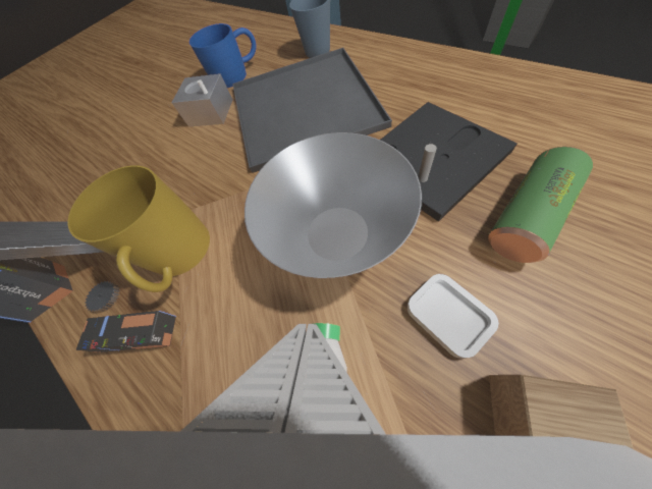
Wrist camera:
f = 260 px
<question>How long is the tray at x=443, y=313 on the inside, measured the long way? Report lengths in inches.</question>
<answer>2.4</answer>
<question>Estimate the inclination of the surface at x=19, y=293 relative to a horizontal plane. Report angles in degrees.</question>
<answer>90</answer>
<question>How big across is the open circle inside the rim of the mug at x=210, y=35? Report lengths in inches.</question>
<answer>3.0</answer>
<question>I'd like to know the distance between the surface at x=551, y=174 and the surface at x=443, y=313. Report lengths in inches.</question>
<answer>7.2</answer>
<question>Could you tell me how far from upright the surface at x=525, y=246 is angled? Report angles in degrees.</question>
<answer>0</answer>
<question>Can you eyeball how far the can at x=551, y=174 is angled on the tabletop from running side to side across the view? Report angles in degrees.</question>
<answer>51</answer>
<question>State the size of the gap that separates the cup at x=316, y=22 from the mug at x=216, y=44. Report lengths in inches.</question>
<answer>3.4</answer>
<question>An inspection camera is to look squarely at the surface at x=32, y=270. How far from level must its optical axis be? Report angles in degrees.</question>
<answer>0</answer>
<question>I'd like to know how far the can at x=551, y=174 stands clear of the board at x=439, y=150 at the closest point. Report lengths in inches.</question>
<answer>1.3</answer>
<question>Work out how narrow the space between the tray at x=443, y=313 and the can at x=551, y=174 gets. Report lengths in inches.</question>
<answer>2.4</answer>
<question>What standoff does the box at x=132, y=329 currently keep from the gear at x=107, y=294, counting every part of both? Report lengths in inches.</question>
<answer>0.8</answer>
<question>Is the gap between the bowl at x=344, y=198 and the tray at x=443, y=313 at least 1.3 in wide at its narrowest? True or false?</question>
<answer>true</answer>
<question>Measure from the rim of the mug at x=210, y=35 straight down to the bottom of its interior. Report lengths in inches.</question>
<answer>2.9</answer>
